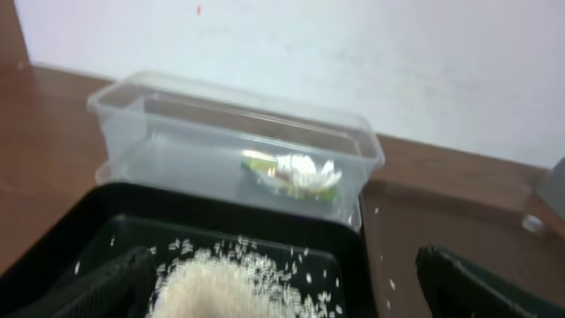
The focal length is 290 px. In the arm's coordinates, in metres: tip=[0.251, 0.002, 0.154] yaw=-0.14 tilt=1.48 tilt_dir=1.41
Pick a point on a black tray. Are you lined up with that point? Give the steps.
Black tray: at (128, 215)
Going straight down, the gripper lands: below the picture
Error right in the picture ≈ -0.133 m
Error up in the picture ≈ 0.161 m
Picture right, in the arm's axes = (cos(yaw), sin(yaw)) = (cos(-0.14), sin(-0.14)) = (0.990, -0.140)
Picture up, in the arm's axes = (-sin(yaw), cos(yaw)) = (0.140, 0.990)
Move = error right × picture right + error up × picture up = -0.133 × (0.990, -0.140) + 0.161 × (0.140, 0.990) = (-0.109, 0.178) m
Target = tip + move = (0.251, 0.002) + (-0.109, 0.178) = (0.142, 0.180) m
Distance to move = √((-0.109)² + 0.178²) = 0.209 m
Lined up (within 0.02 m)? 0.209 ≥ 0.02, so no
